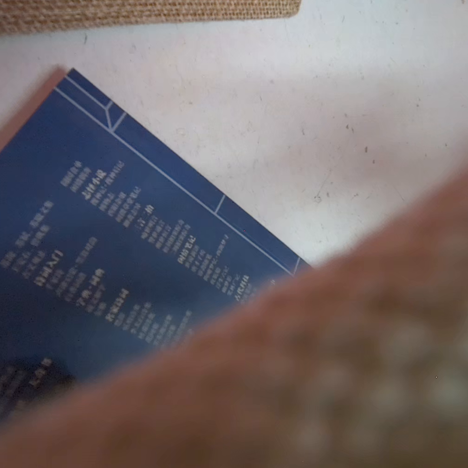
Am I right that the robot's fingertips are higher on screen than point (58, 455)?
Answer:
Yes.
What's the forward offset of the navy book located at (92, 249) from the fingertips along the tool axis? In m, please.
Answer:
Something like 0.028m.
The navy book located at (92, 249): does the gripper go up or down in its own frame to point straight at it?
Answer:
Move the gripper up.
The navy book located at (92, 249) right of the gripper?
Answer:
No
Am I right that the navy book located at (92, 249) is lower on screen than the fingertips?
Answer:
No.
